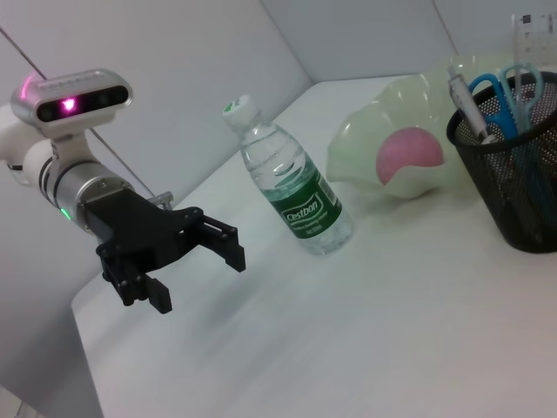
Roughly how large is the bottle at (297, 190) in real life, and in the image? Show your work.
Actual size ≈ 18.0 cm
Edge pixels: (231, 103), (340, 247)
Size in pixels = √((340 − 231)² + (247 − 103)²) = 181 px
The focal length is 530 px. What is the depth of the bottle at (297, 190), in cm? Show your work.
Distance = focal length × actual size / size in pixels = 530 × 18.0 / 181 = 52.7 cm
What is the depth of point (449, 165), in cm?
45.4
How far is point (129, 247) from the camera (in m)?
0.425
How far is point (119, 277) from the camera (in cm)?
42.5
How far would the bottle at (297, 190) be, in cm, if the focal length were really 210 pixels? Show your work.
Distance = focal length × actual size / size in pixels = 210 × 18.0 / 181 = 20.9 cm
